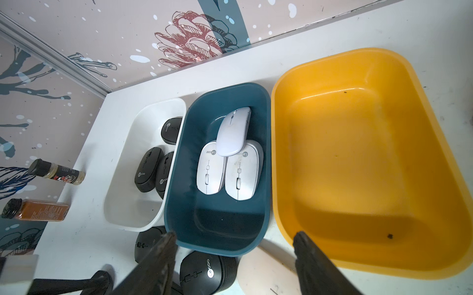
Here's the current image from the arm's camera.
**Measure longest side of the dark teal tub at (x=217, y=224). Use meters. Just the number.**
0.248

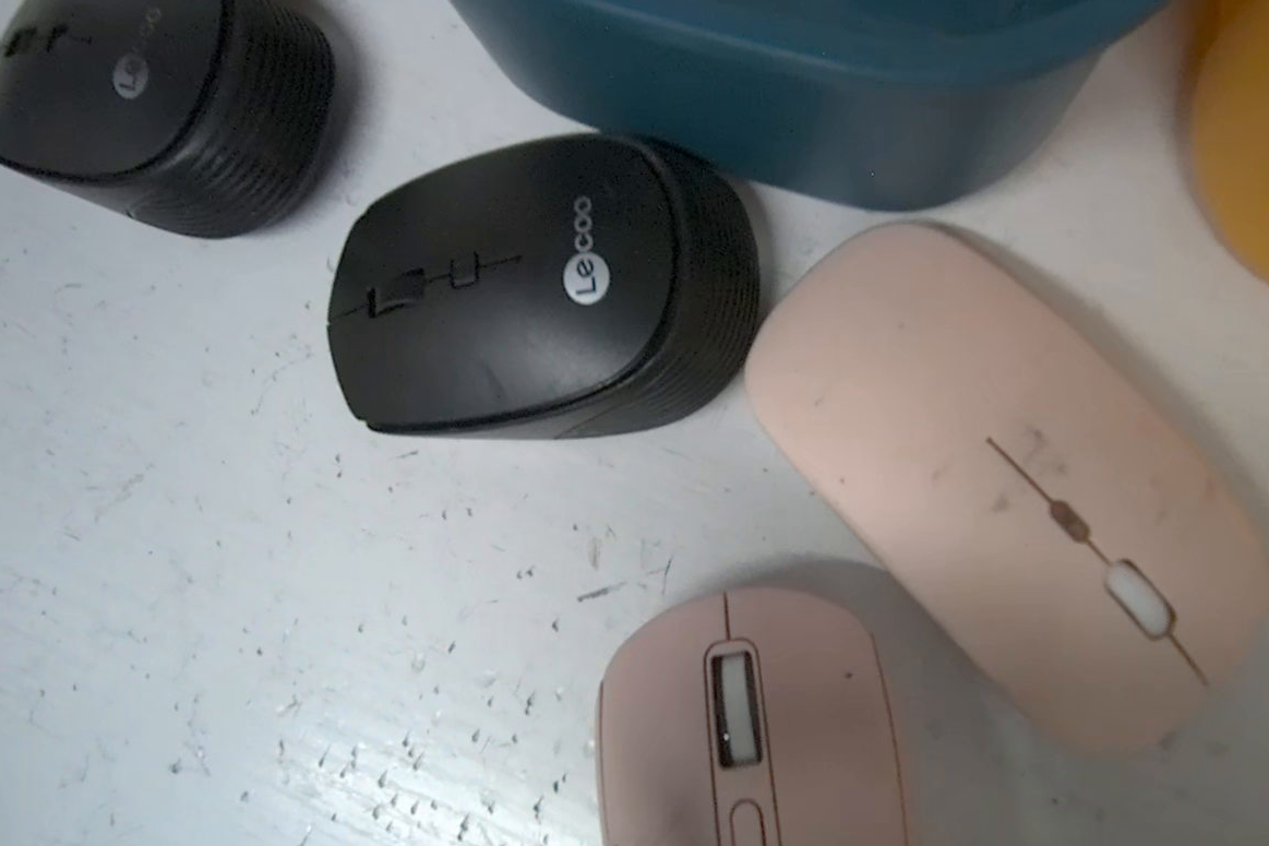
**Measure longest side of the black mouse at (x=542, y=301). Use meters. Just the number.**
0.096

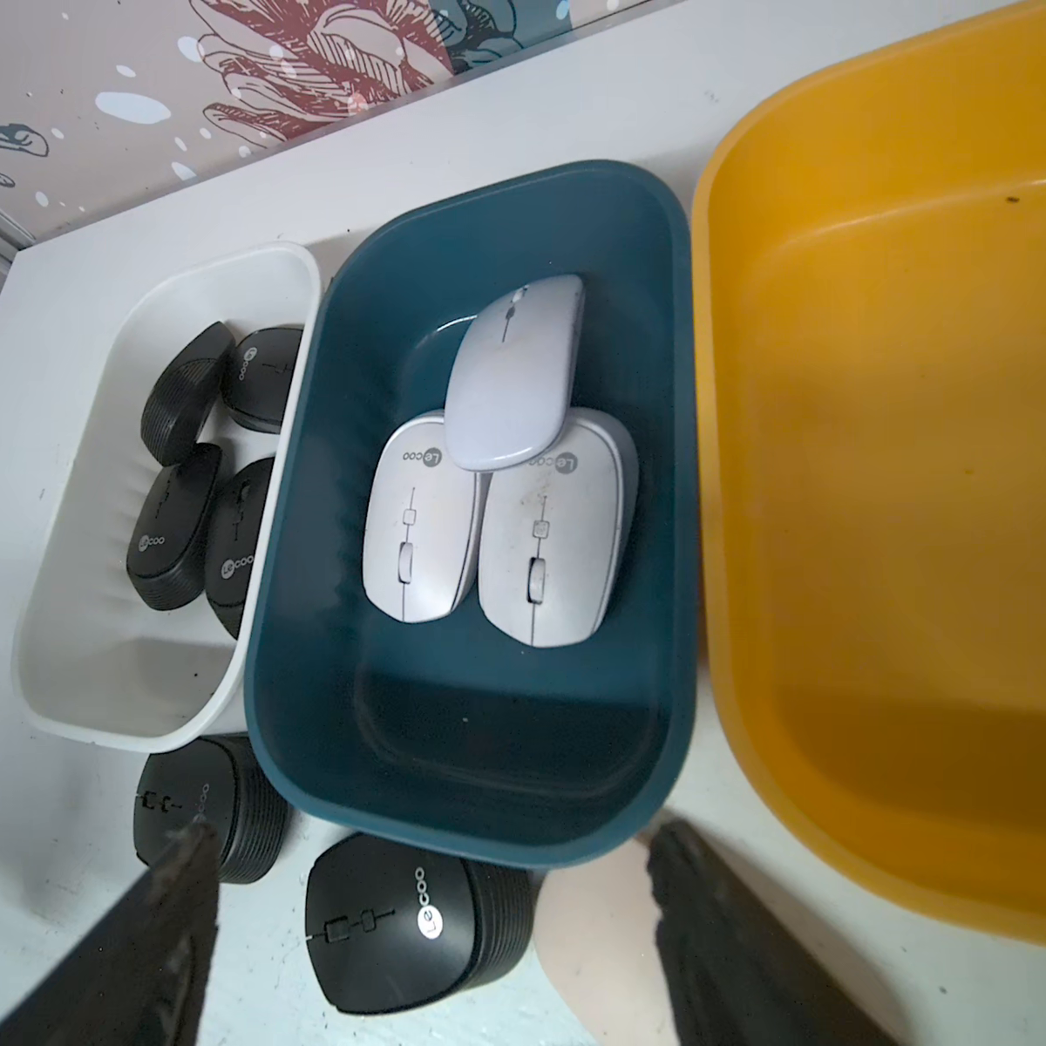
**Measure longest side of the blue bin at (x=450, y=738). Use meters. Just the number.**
0.247

